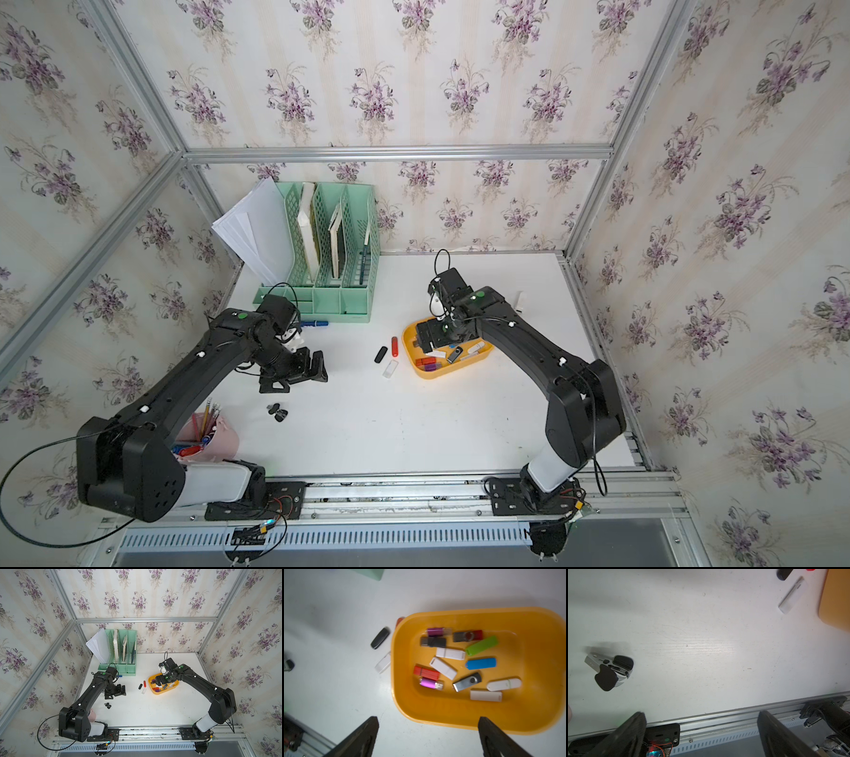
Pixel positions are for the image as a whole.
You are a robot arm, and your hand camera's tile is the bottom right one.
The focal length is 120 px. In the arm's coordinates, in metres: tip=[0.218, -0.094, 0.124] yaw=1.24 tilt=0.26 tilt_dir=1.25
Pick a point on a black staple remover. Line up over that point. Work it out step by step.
Black staple remover: pixel (610, 669)
Spot straight below the gripper: (685, 649)
Gap right in the picture ≈ -0.094 m
Gap up in the picture ≈ 0.003 m
Picture right, in the arm's axes = (cos(yaw), sin(yaw)) = (cos(1.24), sin(1.24)) = (0.325, 0.946)
Picture up, in the arm's axes = (-sin(yaw), cos(yaw)) = (-0.946, 0.325)
Move = gap right * picture right + gap up * picture up = -0.094 * (0.325, 0.946) + 0.003 * (-0.946, 0.325) = (-0.033, -0.088) m
Target = tip + move = (0.218, -0.094) + (-0.033, -0.088) = (0.185, -0.182) m
Length of the move = sqrt((-0.033)^2 + (-0.088)^2) = 0.094 m
Lined up before moving (within 0.02 m)? 0.094 >= 0.02, so no
